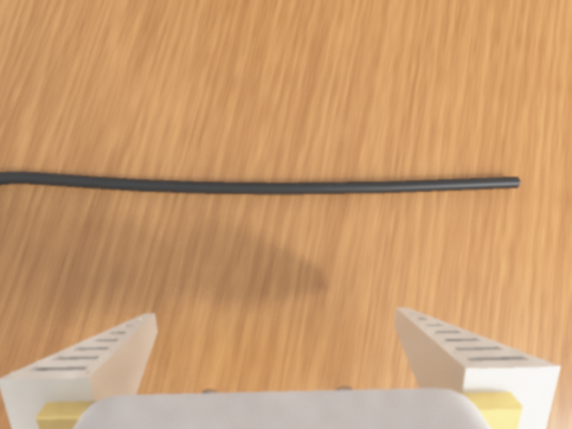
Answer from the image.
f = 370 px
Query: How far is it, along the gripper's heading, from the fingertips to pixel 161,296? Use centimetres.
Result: 2.1
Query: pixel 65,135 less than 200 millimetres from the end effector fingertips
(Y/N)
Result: Y.
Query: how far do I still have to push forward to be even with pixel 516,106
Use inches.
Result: 3.0
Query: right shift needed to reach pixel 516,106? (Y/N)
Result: Y.
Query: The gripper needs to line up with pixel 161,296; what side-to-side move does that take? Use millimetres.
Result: 53 to the left
